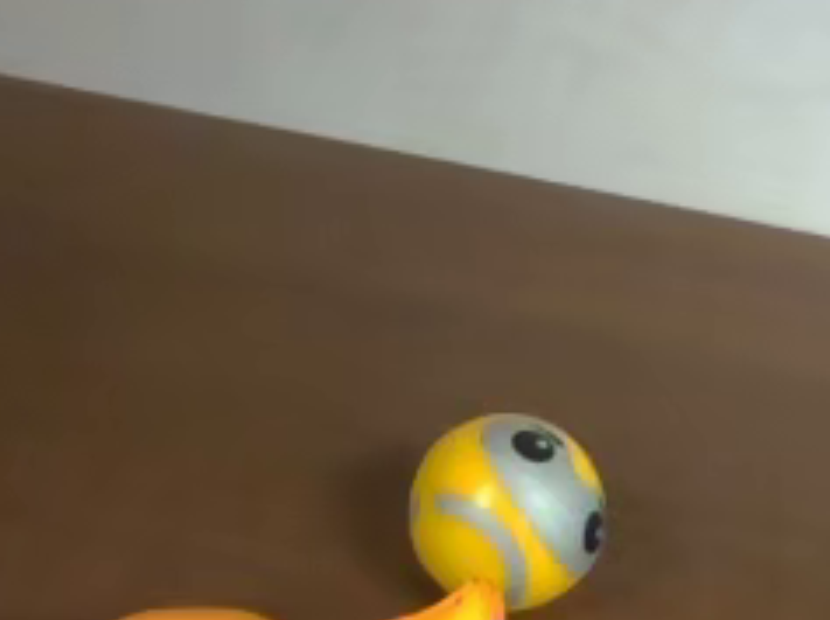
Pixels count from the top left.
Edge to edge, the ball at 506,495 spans 54 millimeters.
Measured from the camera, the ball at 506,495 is 306 millimeters away.
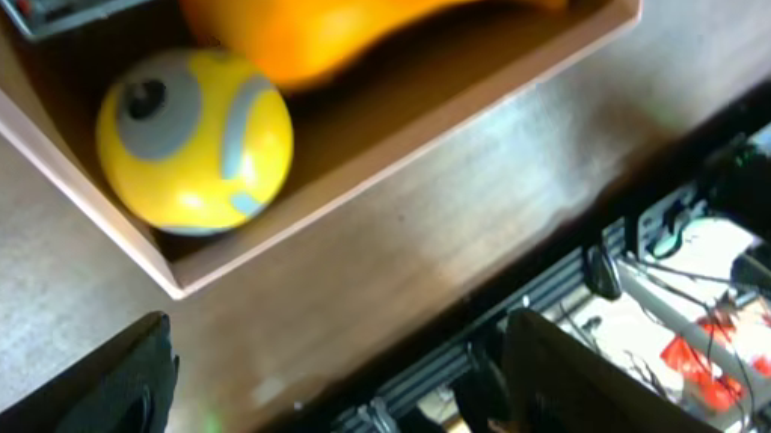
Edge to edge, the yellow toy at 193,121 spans 53 millimeters.
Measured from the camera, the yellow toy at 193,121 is 129 millimeters away.
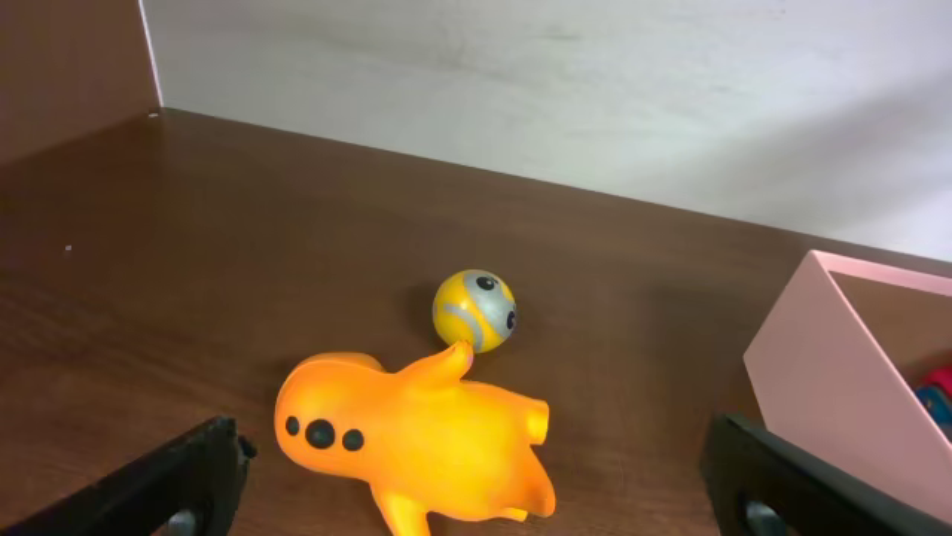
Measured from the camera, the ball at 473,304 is 306 millimeters away.
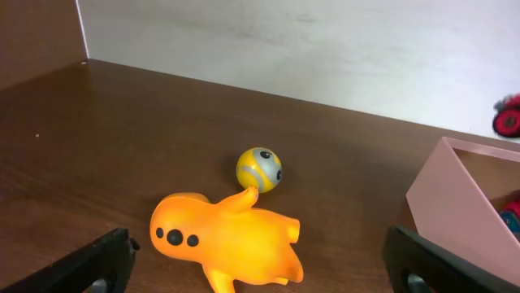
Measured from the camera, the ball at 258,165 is 307 millimeters away.
